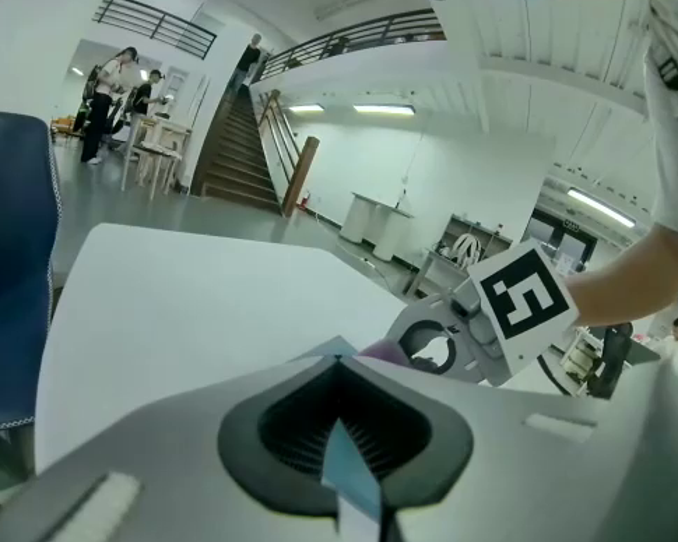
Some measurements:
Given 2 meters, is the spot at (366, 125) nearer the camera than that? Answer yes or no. No
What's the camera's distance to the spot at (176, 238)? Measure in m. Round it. 0.34
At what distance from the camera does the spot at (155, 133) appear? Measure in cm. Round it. 156
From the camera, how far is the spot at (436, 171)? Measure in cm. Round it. 277
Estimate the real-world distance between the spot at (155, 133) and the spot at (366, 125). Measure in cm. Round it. 341
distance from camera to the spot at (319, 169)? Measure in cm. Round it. 410
